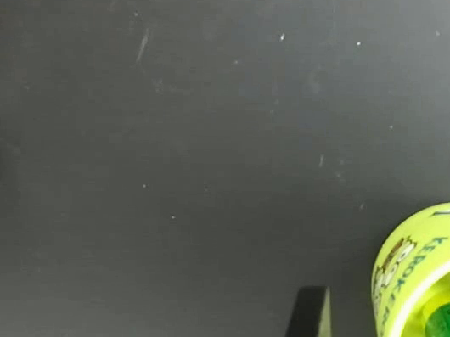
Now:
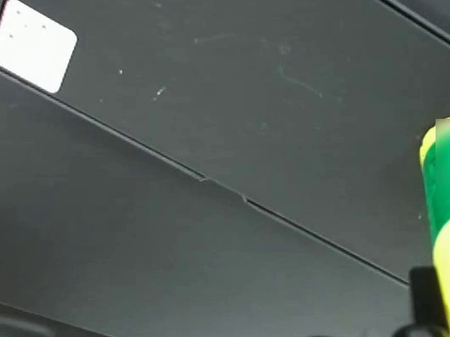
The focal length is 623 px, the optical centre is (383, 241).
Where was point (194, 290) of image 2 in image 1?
out of view
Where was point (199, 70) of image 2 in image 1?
out of view
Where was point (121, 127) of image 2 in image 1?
out of view
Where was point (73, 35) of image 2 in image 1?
out of view
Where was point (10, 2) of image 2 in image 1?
out of view
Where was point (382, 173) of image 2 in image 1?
out of view
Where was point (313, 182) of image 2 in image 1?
out of view
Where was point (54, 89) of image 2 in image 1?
out of view
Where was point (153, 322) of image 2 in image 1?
out of view
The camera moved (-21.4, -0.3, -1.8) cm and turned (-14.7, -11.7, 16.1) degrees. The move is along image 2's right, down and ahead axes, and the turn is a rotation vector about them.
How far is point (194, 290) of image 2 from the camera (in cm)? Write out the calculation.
Match in image 1: out of view, so can't triangulate
Depth ~ 37.0 cm
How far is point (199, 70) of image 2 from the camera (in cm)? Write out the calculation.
Match in image 1: out of view, so can't triangulate
Depth ~ 23.3 cm
